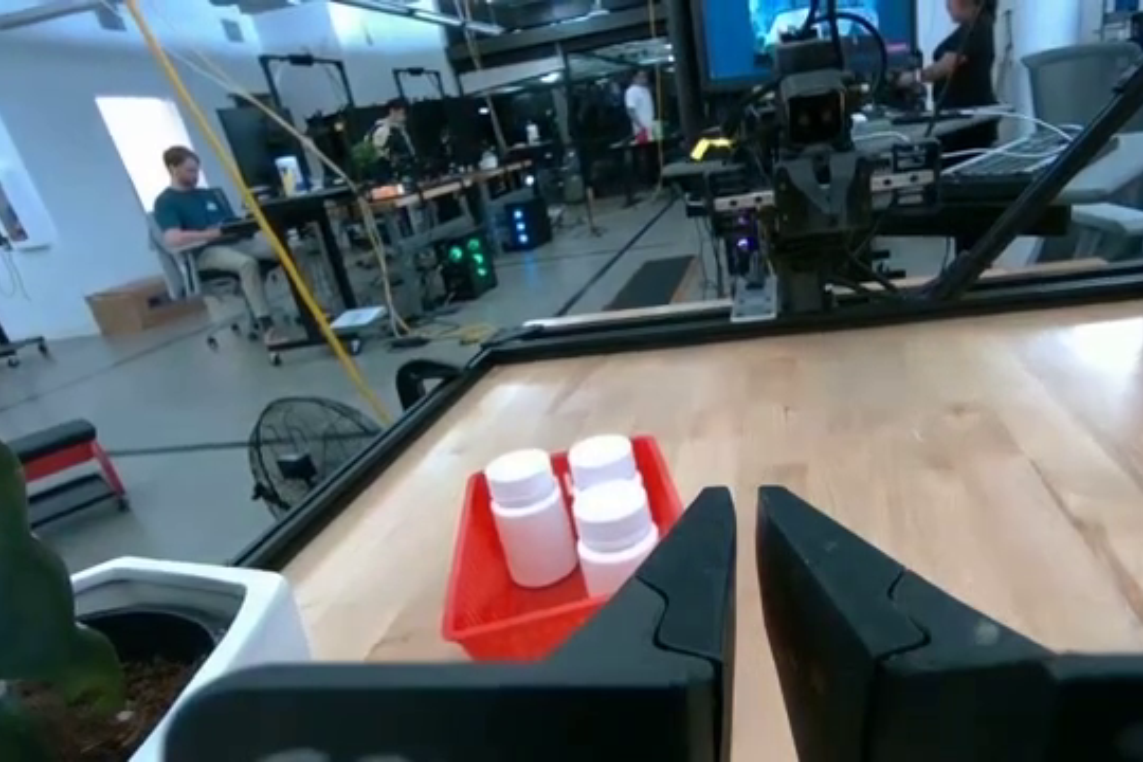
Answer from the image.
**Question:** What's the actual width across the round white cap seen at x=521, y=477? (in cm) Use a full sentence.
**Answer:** The round white cap seen at x=521, y=477 is roughly 3.3 cm across.

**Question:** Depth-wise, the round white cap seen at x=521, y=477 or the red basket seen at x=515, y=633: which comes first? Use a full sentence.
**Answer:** Depth-wise, of the round white cap seen at x=521, y=477 and the red basket seen at x=515, y=633, the nearer is the red basket.

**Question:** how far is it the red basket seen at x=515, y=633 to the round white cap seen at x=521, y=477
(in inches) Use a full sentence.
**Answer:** In the real scene, the red basket seen at x=515, y=633 and the round white cap seen at x=521, y=477 are separated by 4.0 in, point to point.

